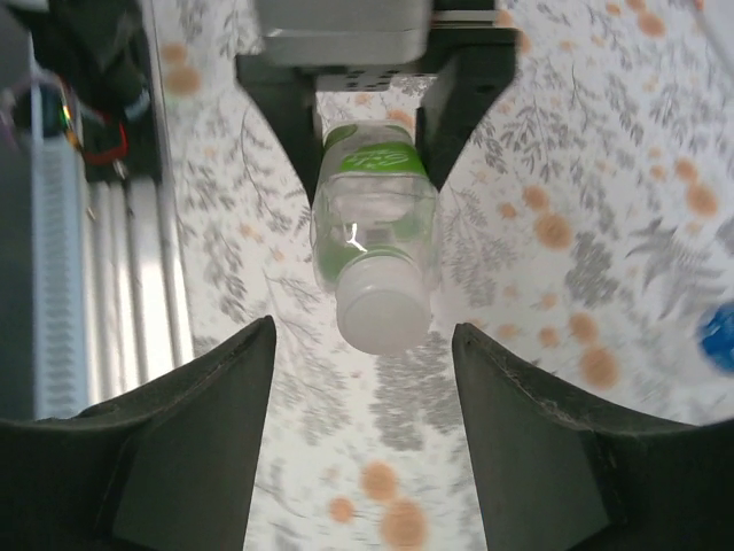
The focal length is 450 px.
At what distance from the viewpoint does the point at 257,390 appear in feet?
0.414

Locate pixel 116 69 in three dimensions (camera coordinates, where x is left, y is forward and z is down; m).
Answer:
(0.230, 0.406, -0.186)

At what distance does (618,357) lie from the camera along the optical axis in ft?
1.462

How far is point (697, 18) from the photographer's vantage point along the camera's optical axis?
0.620 metres

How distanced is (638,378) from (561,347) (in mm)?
82

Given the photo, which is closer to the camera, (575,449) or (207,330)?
(575,449)

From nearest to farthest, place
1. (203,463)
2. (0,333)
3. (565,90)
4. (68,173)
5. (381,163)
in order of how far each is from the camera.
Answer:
(203,463) → (381,163) → (0,333) → (68,173) → (565,90)

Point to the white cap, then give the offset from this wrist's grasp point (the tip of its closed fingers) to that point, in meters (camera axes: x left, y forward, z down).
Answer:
(382, 319), offset (-0.006, 0.003, -0.004)

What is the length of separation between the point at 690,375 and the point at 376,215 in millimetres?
437

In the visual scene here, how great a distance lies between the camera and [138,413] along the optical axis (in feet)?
0.240

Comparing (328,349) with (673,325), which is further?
(673,325)

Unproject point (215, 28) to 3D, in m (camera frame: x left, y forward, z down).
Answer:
(0.181, 0.524, -0.287)

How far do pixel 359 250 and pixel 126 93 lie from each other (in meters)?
0.390

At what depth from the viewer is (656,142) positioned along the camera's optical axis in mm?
540

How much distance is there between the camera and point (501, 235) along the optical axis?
1.560 ft

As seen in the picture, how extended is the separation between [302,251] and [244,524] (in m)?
0.343

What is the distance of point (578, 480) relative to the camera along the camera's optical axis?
0.062 metres

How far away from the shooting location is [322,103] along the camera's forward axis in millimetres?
505
